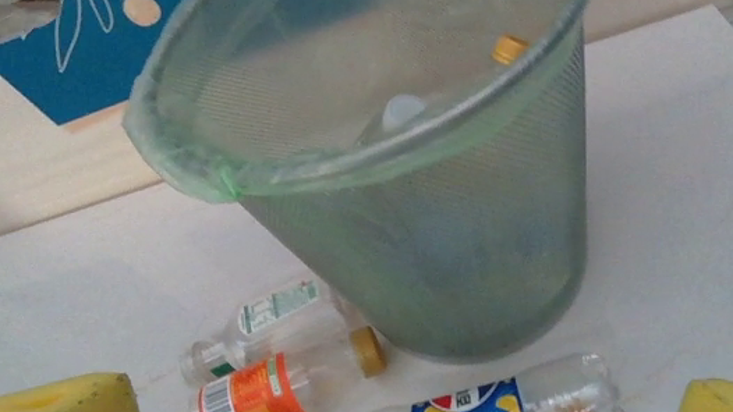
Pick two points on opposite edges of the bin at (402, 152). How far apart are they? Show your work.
Actual span ≈ 25.4 cm
Edge pixels: (129, 104), (584, 121)
Apparent span = √((584 − 129)² + (121 − 104)²) = 455 px
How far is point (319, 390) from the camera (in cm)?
45.0
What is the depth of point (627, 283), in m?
0.442
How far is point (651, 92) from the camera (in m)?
0.549
